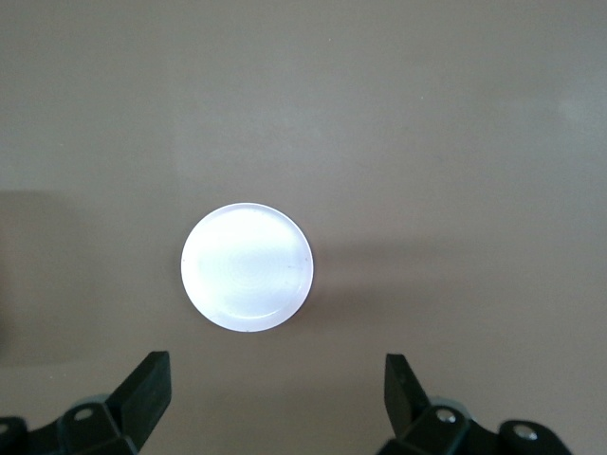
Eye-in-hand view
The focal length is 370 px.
The distance from the fingertips to the pink plate at pixel (247, 267) is fifteen inches.
